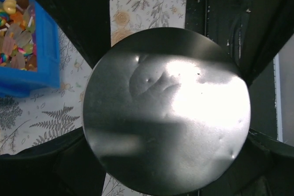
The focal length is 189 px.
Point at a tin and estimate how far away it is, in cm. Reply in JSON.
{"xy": [167, 113], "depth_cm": 8.9}
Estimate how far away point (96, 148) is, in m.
0.09
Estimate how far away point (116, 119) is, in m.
0.09
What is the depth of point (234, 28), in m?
0.34
